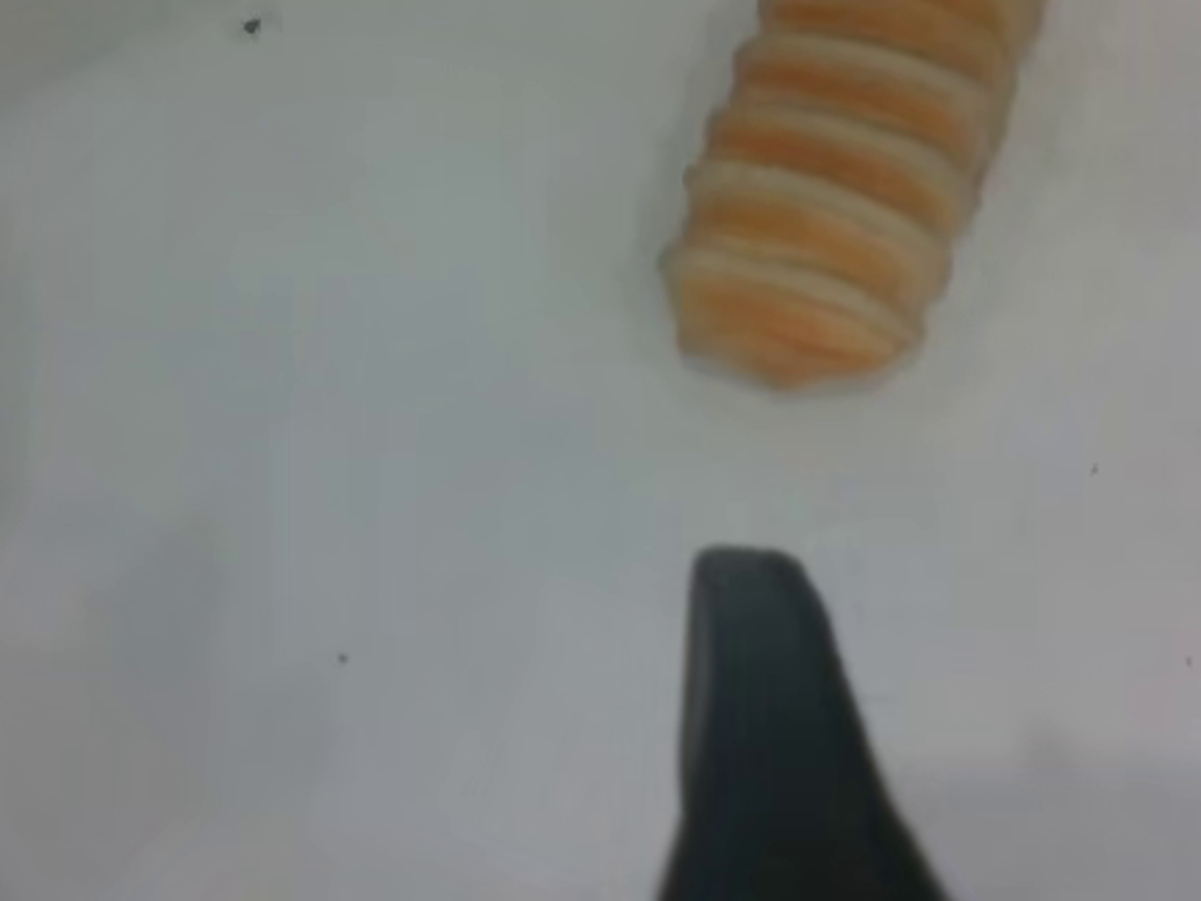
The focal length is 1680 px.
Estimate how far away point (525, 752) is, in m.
0.39
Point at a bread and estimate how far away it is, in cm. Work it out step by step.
Location: (872, 101)
Edge pixels: (737, 52), (995, 155)
Span in the image = √((995 − 737)² + (155 − 52)²) = 278 px
Actual span ≈ 6.2 cm
Distance from the camera = focal length × actual span ÷ span in the image = 1680 × 6.2 ÷ 278 = 37.5 cm
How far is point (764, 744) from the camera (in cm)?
9.6
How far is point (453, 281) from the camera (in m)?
0.43
